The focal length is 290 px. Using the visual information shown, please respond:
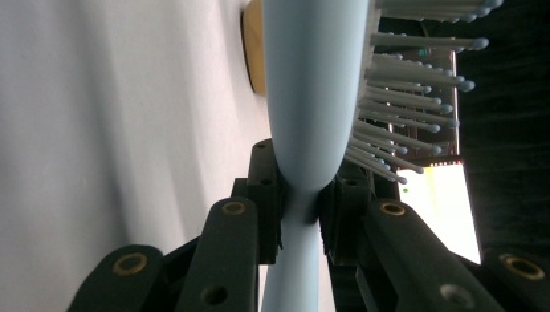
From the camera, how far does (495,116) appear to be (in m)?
1.988

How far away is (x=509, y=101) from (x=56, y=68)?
2.555 metres

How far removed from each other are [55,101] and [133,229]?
0.050m

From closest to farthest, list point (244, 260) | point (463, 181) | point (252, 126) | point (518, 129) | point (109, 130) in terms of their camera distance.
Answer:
point (244, 260)
point (109, 130)
point (252, 126)
point (463, 181)
point (518, 129)

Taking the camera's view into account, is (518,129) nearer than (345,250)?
No

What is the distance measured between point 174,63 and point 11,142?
0.271 ft

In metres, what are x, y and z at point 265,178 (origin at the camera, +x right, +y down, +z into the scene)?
(-0.003, 0.006, 0.079)

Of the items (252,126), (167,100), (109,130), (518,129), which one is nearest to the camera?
(109,130)

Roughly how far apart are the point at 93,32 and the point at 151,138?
43 millimetres

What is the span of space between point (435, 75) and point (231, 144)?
0.443 feet

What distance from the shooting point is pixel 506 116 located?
198.2 centimetres

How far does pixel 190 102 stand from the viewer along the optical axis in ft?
0.495

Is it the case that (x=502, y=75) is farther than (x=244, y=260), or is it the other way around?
(x=502, y=75)

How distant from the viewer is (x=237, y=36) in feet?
0.724

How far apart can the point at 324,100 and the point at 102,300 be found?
57 mm

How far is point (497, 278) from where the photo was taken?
55mm

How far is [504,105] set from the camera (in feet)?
6.500

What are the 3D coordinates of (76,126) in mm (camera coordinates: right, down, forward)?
(-62, -9, 89)

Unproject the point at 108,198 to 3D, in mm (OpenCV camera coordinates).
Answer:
(-57, 14, 98)

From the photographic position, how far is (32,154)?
76 mm

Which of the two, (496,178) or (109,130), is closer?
(109,130)

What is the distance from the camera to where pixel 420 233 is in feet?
0.204

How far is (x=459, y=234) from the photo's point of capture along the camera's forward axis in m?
1.586
